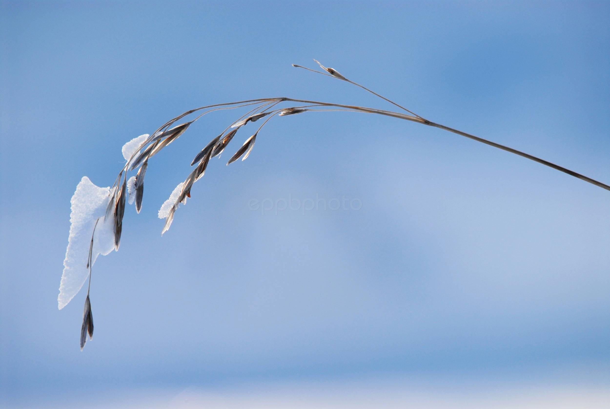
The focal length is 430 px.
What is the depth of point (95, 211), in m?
0.073
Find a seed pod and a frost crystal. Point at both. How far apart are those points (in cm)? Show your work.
Seed pod: at (119, 215), depth ≈ 7.1 cm
Frost crystal: at (82, 234), depth ≈ 7.2 cm
Difference in the image plane ≈ 0.7 cm
Depth difference = 7.2 − 7.1 = 0.1 cm
Straight-line distance = √(difference in the image plane² + depth difference²) = √(0.7² + 0.1²) = 0.7 cm
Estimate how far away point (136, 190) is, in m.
0.074
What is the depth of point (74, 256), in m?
0.070
